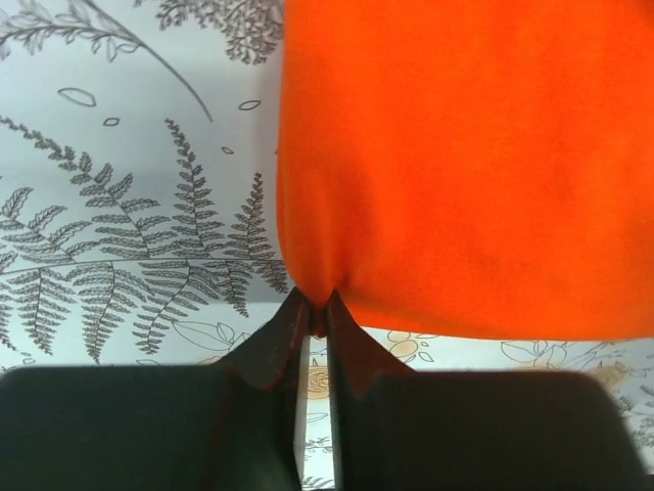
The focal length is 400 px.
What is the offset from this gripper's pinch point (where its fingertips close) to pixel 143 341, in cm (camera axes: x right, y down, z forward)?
(-6.8, 1.9, 0.9)

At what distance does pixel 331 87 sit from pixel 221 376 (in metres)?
0.083

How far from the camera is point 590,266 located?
135 millimetres

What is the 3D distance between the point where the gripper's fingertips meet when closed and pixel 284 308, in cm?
3.2

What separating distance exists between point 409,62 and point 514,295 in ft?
0.293

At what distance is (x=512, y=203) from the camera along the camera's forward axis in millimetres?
122

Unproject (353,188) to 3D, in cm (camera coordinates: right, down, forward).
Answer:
(1.0, -1.8, 11.7)

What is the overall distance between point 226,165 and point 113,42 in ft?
0.131

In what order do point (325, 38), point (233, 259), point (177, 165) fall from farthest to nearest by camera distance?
point (233, 259) > point (177, 165) > point (325, 38)

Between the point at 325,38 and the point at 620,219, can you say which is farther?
the point at 620,219

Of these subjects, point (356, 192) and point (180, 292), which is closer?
point (356, 192)

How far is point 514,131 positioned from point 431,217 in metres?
0.033

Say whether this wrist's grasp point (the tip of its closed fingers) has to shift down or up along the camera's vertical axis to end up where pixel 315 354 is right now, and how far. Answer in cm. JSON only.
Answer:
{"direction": "down", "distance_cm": 2.7}

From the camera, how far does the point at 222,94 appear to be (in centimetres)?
10.5

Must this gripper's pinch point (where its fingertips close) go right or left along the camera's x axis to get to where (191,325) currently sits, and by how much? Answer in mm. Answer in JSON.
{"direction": "left", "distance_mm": 48}

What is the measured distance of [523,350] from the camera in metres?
0.185

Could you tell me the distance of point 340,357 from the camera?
0.083m

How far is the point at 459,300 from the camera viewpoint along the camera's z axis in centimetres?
14.2

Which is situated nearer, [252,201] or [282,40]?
[282,40]

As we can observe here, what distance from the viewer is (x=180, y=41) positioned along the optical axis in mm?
96

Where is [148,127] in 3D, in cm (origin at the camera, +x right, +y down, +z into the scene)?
(-4.6, -3.3, 10.8)

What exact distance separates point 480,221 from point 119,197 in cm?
11.1

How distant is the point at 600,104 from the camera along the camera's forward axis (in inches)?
4.20

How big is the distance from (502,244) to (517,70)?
2.12 inches

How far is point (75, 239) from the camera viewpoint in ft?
0.418

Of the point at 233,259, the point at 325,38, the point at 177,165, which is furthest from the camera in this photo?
the point at 233,259

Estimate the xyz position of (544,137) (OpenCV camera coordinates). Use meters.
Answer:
(0.063, -0.031, 0.111)
